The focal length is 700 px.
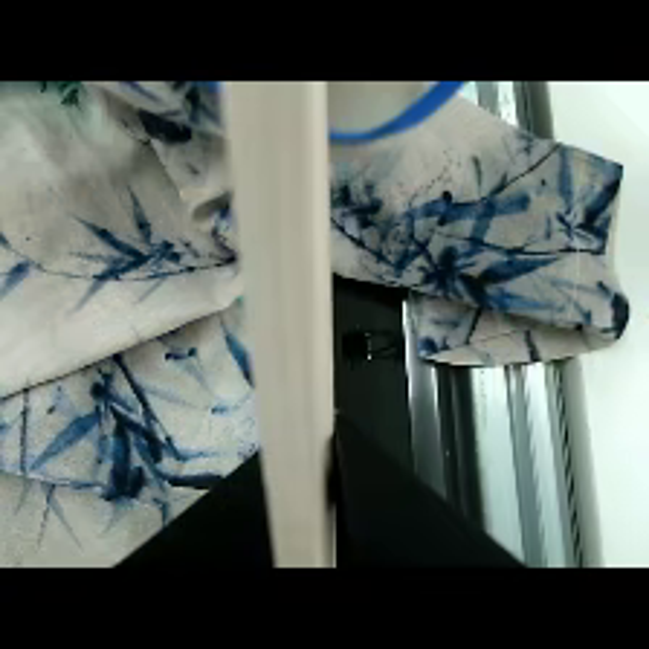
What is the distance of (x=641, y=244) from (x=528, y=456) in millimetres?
102

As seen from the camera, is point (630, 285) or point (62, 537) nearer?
point (62, 537)

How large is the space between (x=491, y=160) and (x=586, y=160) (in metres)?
0.048

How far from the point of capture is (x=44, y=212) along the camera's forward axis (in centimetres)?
21.3

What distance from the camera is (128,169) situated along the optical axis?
22.0cm

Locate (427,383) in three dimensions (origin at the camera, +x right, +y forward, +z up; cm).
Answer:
(4.9, 27.0, -1.8)

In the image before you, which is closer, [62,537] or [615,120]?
[62,537]

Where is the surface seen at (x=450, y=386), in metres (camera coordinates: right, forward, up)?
(0.058, 0.271, -0.020)

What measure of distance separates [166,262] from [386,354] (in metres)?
0.094

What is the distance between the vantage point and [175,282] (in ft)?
0.720

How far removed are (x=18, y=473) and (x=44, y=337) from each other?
0.130 feet

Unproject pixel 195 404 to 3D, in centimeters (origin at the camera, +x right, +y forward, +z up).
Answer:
(-3.5, 22.6, -2.2)

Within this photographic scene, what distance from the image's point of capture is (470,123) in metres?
0.260

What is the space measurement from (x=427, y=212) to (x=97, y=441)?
0.135 m

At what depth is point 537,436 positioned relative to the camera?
0.274 metres

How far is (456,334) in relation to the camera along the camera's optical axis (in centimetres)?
26.6

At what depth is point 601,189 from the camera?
281mm

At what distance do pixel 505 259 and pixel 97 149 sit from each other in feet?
0.470

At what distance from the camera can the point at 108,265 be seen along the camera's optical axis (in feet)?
0.703

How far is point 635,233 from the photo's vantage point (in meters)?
0.291
